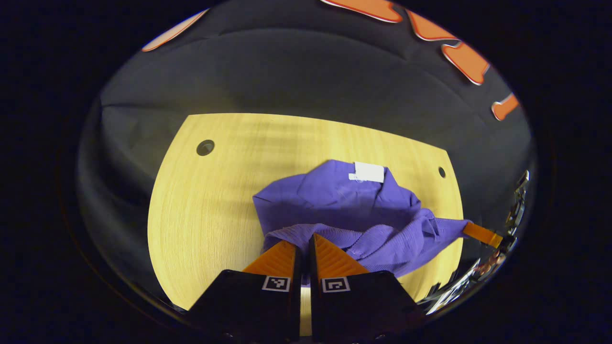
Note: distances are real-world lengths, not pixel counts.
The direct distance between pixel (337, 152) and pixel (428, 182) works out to 15 inches.
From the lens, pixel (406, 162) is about 18 inches away.
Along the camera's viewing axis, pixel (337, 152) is 17 inches out.
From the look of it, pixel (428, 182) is 17 inches from the camera.
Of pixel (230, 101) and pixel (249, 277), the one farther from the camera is pixel (230, 101).
